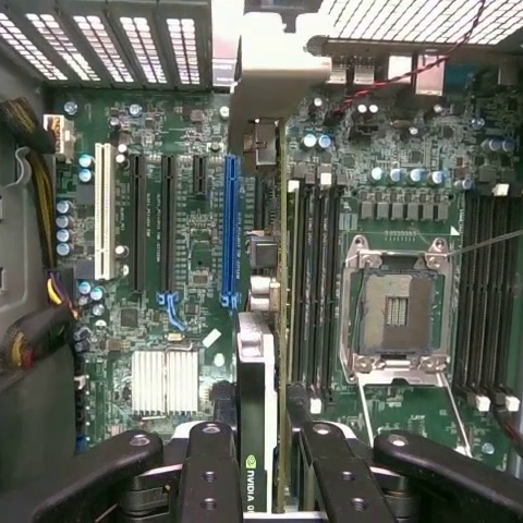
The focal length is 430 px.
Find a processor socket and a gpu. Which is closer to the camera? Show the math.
Processor socket: at (398, 300), depth: about 29.5 cm
Gpu: at (255, 381), depth: about 12.8 cm
Depths: 12.8 < 29.5
Closer to the camera: gpu
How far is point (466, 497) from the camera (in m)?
0.083
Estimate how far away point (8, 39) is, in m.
0.206
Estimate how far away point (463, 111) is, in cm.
28.7
